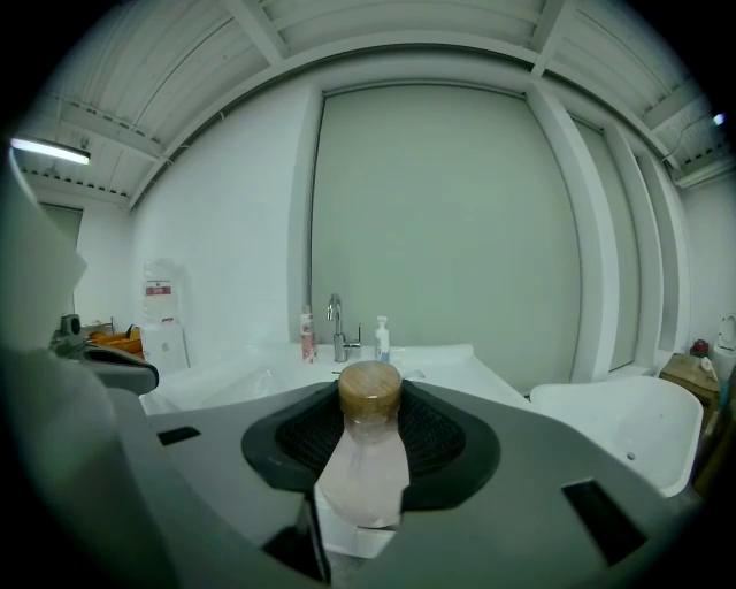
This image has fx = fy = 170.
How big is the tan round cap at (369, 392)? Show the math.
Actual size ≈ 2.7 cm
Endpoints: (369, 361), (370, 417)
Apparent size = √((370 − 369)² + (417 − 361)²) = 56 px
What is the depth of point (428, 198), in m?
0.77
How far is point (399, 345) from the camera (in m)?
0.81
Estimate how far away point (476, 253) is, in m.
0.74
